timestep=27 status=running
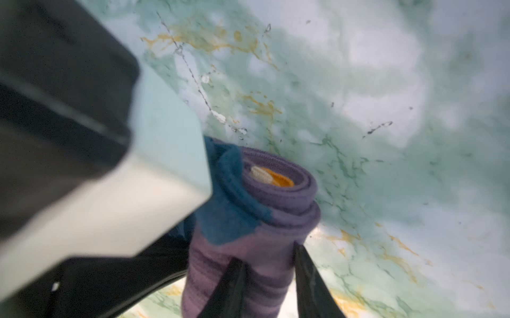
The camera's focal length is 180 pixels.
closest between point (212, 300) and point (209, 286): point (212, 300)
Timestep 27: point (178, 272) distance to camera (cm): 10.2
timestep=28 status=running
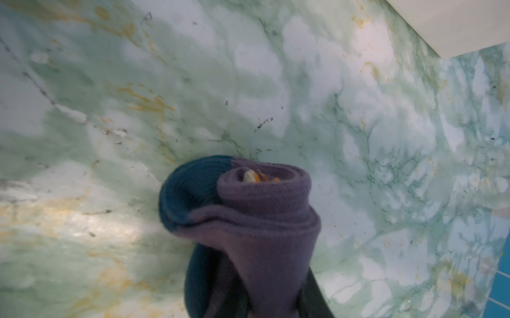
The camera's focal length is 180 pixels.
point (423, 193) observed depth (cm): 20.3
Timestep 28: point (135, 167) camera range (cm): 8.8
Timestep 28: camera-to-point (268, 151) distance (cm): 11.7
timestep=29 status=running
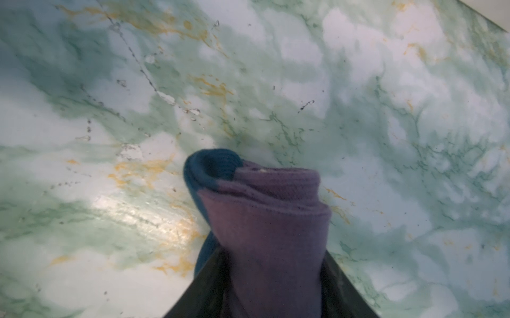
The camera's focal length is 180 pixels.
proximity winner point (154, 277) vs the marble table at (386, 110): point (154, 277)
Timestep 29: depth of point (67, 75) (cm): 9.5
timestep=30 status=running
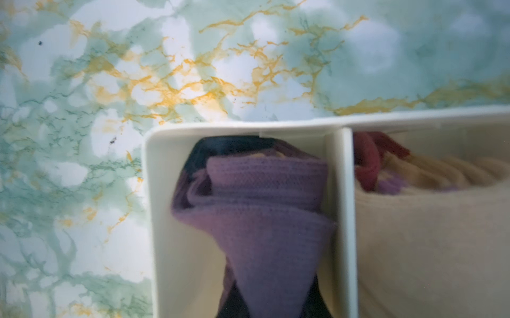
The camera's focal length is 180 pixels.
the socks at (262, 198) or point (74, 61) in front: socks at (262, 198)
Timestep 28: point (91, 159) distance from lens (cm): 8.0
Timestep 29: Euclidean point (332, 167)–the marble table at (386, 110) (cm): 6.2
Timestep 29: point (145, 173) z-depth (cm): 10.5
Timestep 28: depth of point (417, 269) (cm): 21.3
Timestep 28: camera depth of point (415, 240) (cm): 20.5
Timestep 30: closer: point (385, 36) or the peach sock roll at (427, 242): peach sock roll at (427, 242)
